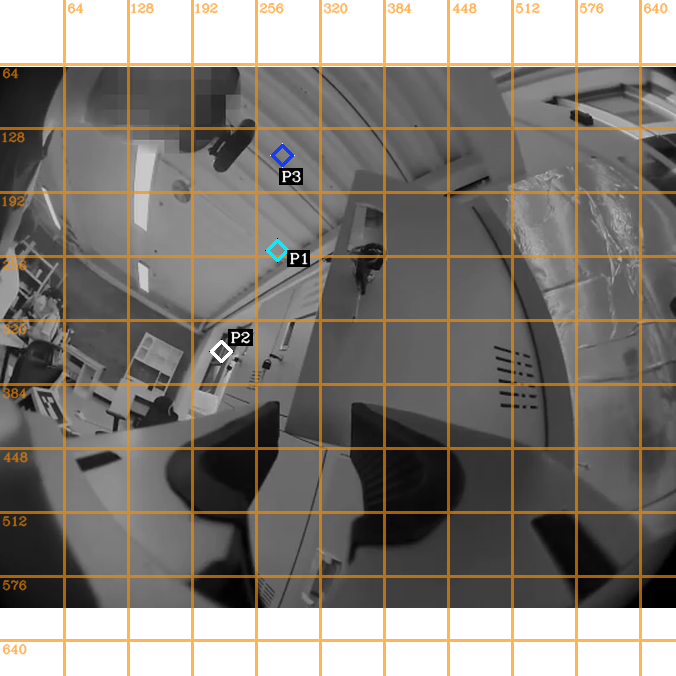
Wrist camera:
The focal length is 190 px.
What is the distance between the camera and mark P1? Approximately 1.84 m.
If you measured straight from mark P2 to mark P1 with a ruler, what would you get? Approximately 2.67 m.
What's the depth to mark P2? Approximately 3.44 m.
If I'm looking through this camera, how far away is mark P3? Approximately 0.96 m.
